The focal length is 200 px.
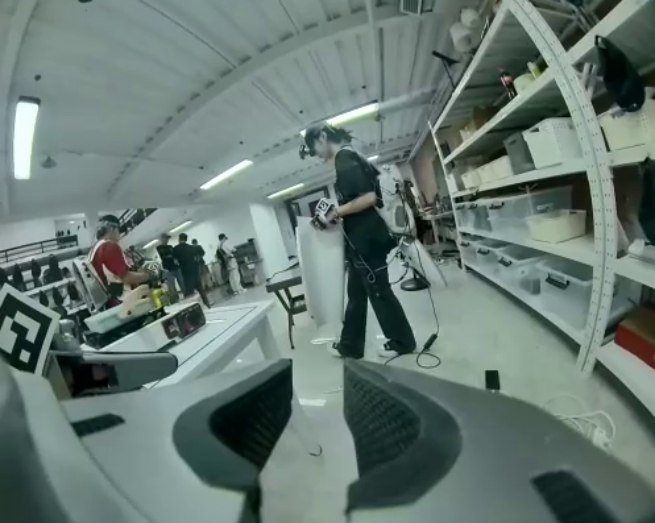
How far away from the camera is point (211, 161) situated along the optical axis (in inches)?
124.66

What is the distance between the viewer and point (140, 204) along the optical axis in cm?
315.4

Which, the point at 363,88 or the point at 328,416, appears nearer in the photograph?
the point at 328,416

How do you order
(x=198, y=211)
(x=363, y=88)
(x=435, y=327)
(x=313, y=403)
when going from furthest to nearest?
1. (x=198, y=211)
2. (x=363, y=88)
3. (x=435, y=327)
4. (x=313, y=403)

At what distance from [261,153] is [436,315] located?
401.4cm

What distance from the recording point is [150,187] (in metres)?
2.97

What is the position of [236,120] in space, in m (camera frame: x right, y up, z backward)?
(-1.273, 2.034, -2.356)

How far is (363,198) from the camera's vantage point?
1033mm

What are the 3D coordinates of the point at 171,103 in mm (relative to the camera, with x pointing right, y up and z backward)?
(-1710, 1799, -1520)

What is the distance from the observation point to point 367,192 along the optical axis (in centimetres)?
103.4

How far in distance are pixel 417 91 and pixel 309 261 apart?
3.54m

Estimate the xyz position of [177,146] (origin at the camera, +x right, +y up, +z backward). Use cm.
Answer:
(-222.6, 174.6, -230.4)

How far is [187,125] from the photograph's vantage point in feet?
6.21

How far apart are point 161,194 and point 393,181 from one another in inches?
187.97

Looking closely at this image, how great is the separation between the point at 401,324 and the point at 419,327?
440mm

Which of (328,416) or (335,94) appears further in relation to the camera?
(335,94)

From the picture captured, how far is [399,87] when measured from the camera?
97.38 inches

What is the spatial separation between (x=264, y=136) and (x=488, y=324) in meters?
3.92

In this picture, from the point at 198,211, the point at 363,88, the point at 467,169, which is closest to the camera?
the point at 467,169

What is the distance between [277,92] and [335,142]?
1872 millimetres

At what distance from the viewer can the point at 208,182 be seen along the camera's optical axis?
3.19 m

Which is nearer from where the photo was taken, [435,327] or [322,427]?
[322,427]

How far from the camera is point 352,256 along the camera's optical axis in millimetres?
1182
